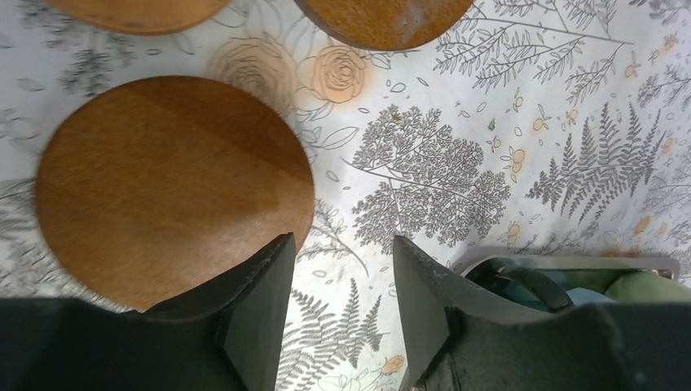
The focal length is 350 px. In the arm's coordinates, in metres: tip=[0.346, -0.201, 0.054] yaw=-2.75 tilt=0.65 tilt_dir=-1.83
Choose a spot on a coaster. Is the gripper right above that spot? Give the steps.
Coaster: at (173, 181)
Where the gripper would land: (316, 215)
Gap right in the image ≈ -0.062 m
Gap up in the image ≈ 0.026 m
Image right, in the arm's axes = (cos(yaw), sin(yaw)) = (cos(-2.75), sin(-2.75)) = (-0.924, -0.382)
Image up, in the arm's axes = (-sin(yaw), cos(yaw)) = (0.382, -0.924)
Move = gap right × image right + gap up × image up = -0.062 × (-0.924, -0.382) + 0.026 × (0.382, -0.924) = (0.067, 0.000) m
Goal = tip + move = (0.346, -0.201) + (0.067, 0.000) = (0.413, -0.201) m
Distance to move = √(0.067² + 0.000²) = 0.067 m
Lined up (within 0.02 m)? 0.067 ≥ 0.02, so no
